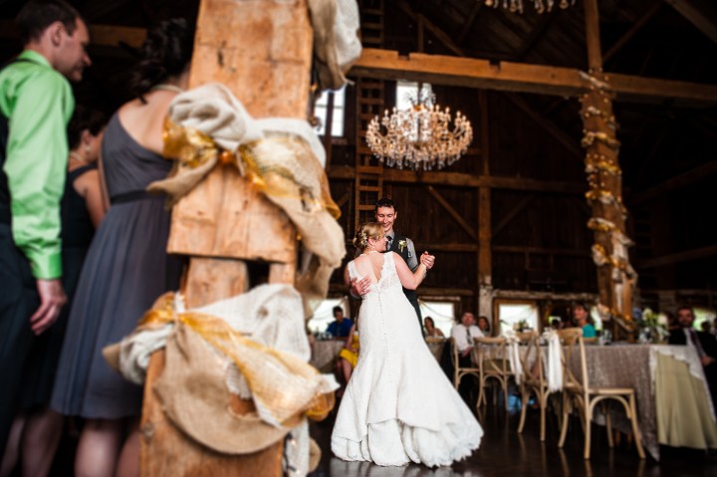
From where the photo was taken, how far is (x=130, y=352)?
0.95 m

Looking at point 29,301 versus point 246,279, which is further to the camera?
point 29,301

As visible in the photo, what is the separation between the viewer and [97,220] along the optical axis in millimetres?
1564

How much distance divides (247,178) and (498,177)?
39.7ft

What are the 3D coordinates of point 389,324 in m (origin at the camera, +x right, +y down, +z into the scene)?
(0.20, 0.56, 3.06)

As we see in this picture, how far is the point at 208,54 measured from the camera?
1.07m

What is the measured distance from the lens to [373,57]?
6.16 metres

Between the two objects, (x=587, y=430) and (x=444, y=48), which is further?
(x=444, y=48)

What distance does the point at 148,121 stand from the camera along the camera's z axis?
1266 millimetres

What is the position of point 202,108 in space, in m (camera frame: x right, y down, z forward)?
(-0.32, -0.27, 0.97)

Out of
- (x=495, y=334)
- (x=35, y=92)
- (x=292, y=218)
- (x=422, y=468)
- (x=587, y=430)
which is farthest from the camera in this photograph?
(x=495, y=334)

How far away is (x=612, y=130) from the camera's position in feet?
20.4

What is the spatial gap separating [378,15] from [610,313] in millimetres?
7971

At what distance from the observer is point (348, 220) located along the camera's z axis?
11.6 m

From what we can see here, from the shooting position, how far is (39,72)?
1291mm

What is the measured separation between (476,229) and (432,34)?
5521 millimetres

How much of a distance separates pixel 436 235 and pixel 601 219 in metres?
6.25

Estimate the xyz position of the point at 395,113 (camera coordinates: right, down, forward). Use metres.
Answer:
(0.71, -2.39, 8.95)

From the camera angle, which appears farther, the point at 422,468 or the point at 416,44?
the point at 416,44

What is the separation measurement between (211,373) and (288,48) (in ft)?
2.38

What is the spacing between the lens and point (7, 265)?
49.5 inches

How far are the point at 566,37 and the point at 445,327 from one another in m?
7.13

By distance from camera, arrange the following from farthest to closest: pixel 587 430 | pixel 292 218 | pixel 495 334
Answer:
pixel 495 334, pixel 587 430, pixel 292 218
